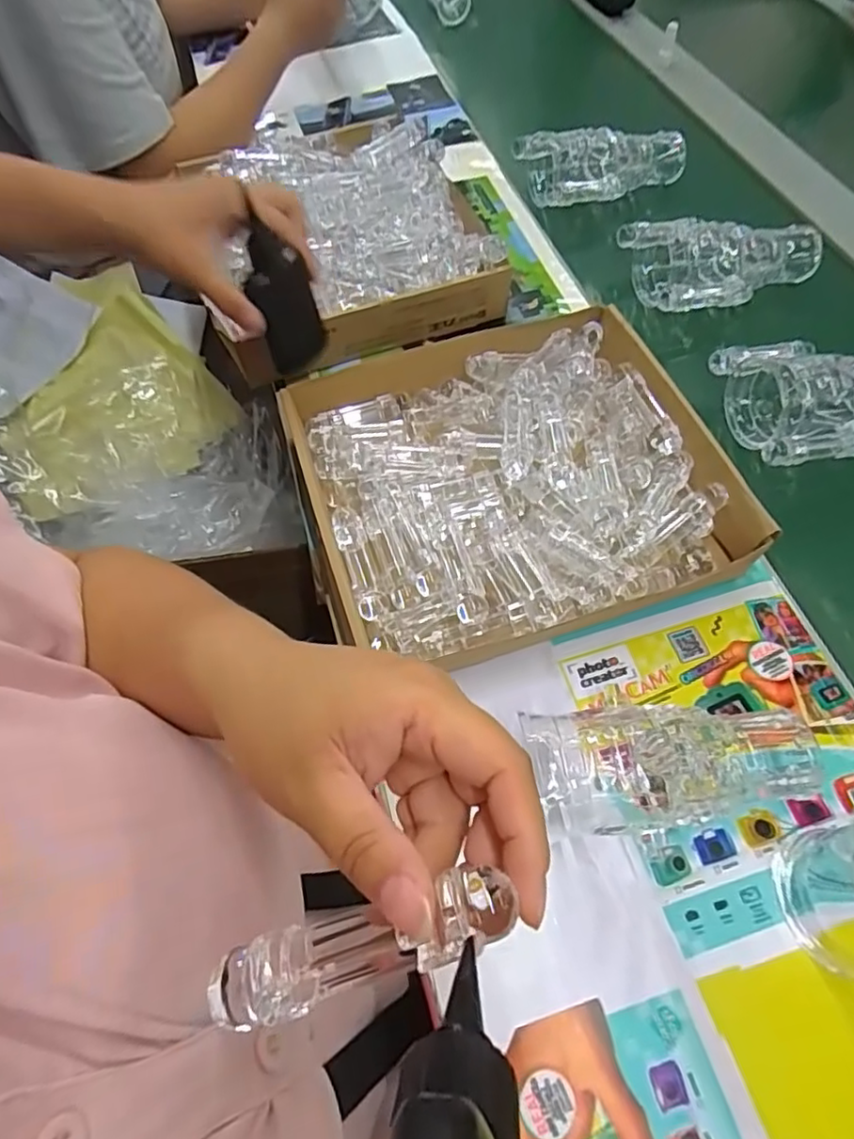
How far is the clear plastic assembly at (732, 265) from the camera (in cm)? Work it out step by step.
Edges: (631, 269), (823, 254)
Real span ~ 19.8 cm
Span in the image = sqrt((823 - 631)**2 + (269 - 254)**2) = 193 px
Focal length ~ 610 px
Depth = focal length * real span / span in the image = 610 * 19.8 / 193 = 62.6 cm
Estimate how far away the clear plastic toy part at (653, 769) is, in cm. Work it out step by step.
Edges: (535, 779), (814, 750)
Real span ~ 17.2 cm
Span in the image = sqrt((814 - 535)**2 + (779 - 750)**2) = 281 px
Depth = focal length * real span / span in the image = 610 * 17.2 / 281 = 37.3 cm
